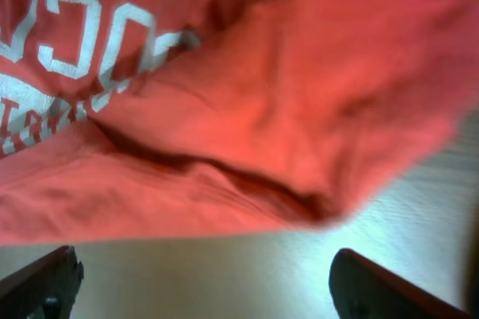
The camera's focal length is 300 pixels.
Tell me whether the fabric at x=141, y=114 sits left of the fingers. Return a boolean. Answer: true
From the gripper's perspective, how far above or below its aim is the fabric in centimeters? Answer: up: 2.4
